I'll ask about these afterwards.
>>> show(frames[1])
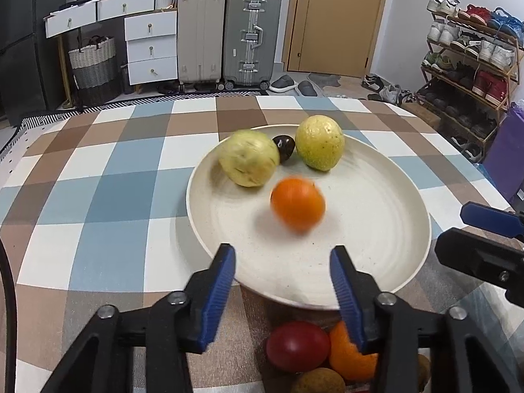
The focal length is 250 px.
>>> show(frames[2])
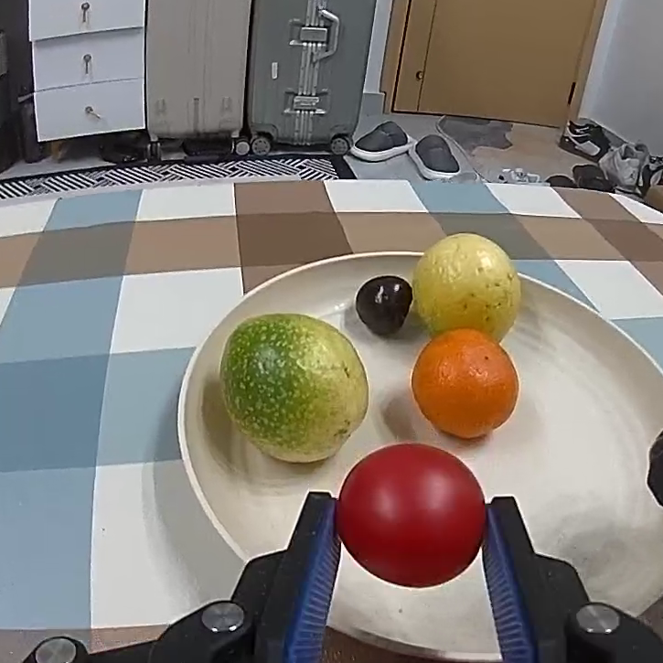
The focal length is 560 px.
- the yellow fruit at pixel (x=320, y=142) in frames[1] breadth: 59 mm
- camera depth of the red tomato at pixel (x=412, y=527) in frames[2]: 113 mm
